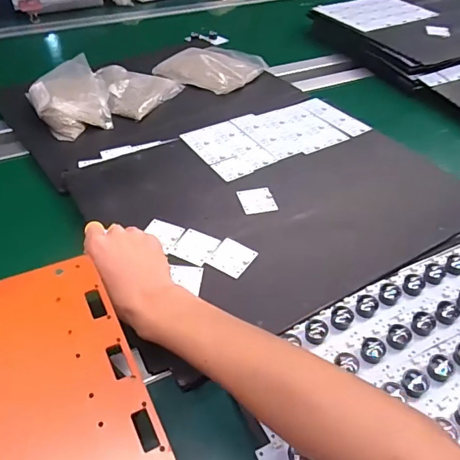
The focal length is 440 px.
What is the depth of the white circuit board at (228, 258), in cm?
51.4
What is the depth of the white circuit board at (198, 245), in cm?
52.4
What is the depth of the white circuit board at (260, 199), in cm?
58.3
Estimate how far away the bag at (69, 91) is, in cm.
74.6
